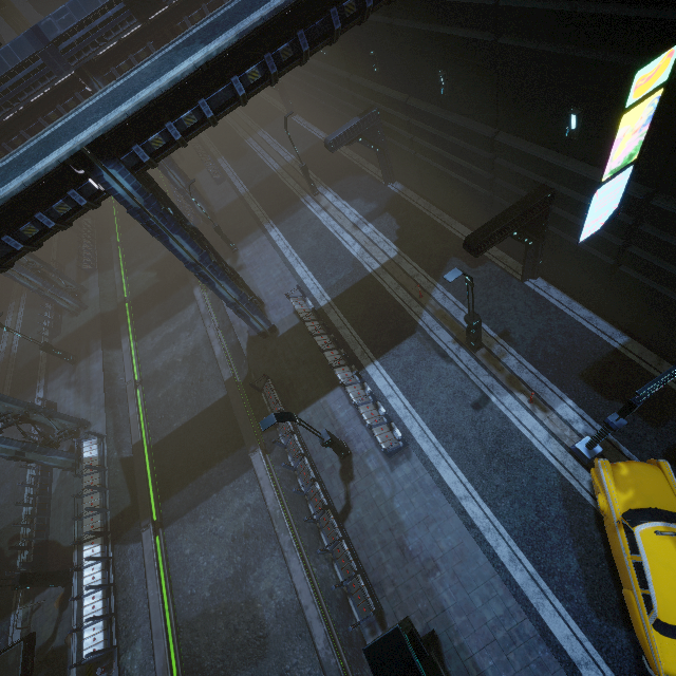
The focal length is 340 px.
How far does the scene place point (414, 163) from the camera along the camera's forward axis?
1972 centimetres

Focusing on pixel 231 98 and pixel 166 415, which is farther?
pixel 166 415

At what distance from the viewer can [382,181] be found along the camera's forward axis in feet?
78.3

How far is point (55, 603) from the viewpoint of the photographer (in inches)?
640

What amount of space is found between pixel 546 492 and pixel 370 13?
711 inches

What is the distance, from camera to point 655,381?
677cm

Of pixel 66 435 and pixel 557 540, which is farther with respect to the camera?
pixel 66 435

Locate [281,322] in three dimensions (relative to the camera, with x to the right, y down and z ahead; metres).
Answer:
(-3.41, -0.92, 20.41)

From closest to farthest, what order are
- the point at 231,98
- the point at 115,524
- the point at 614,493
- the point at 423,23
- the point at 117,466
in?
the point at 614,493, the point at 231,98, the point at 423,23, the point at 115,524, the point at 117,466

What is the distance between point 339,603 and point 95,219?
45.1 metres

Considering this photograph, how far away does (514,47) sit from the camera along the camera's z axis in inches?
405

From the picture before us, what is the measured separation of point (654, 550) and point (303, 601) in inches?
451

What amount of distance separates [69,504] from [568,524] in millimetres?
24360

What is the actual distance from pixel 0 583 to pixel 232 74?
27.1 meters

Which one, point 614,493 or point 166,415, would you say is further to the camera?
point 166,415

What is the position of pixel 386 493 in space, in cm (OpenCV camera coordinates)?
(194, 628, 1363)

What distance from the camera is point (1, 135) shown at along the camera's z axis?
20.0m

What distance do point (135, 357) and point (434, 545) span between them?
2330 centimetres

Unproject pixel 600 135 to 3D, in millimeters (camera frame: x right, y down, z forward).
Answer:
(7681, -5919, 9891)

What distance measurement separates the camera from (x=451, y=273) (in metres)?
11.0

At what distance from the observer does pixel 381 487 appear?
45.3 feet

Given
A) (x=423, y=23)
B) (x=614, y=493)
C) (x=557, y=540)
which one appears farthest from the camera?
(x=423, y=23)

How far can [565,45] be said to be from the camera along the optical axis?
9.20 meters
